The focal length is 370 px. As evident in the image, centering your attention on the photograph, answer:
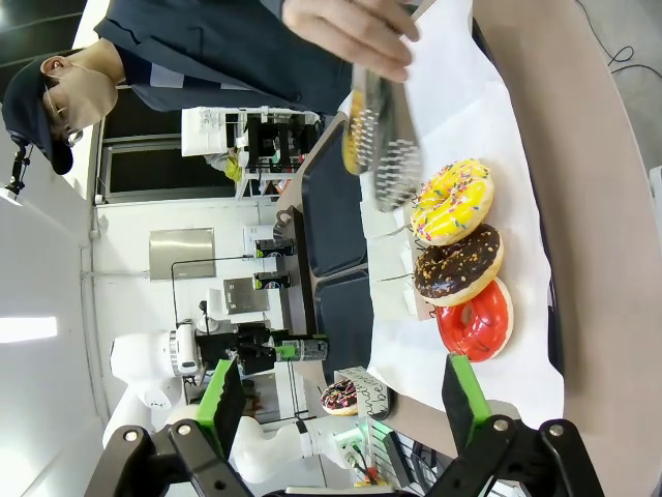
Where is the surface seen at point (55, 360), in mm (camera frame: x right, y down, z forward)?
(-2437, 924, 2574)

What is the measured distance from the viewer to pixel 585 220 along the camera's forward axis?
25.1cm

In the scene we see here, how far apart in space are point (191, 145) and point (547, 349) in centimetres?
315.4

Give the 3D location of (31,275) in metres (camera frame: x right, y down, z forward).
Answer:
(-2.456, 0.164, 2.362)

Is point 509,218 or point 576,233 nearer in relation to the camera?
point 576,233

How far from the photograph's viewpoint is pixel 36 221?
246.1 centimetres

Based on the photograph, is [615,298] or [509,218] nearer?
[615,298]

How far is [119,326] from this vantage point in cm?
357.1

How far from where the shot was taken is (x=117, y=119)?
12.454 ft

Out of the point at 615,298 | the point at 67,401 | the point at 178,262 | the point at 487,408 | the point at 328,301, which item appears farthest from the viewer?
the point at 178,262

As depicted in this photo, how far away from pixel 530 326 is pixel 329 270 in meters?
0.56

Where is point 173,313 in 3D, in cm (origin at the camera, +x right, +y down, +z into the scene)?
(-172.8, 62.4, 380.8)

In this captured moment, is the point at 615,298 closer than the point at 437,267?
Yes

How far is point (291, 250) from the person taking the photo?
41.36 inches

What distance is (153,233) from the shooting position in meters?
3.84

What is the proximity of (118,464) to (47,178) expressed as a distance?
142.86 inches

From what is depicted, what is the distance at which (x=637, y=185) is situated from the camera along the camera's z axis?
202 mm

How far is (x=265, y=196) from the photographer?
170.13 inches

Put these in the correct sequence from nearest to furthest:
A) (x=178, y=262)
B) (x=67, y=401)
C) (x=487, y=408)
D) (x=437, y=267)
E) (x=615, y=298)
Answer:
(x=487, y=408)
(x=615, y=298)
(x=437, y=267)
(x=67, y=401)
(x=178, y=262)

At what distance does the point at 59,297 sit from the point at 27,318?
595mm

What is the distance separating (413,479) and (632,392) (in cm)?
75.2

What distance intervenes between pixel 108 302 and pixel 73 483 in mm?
1968

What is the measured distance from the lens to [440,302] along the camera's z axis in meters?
0.33
